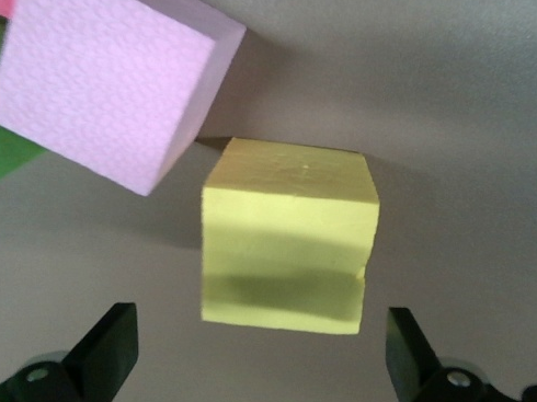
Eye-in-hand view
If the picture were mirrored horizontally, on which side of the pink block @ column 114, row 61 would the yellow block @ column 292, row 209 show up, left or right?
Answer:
left
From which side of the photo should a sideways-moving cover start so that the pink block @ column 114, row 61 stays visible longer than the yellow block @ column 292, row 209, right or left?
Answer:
right
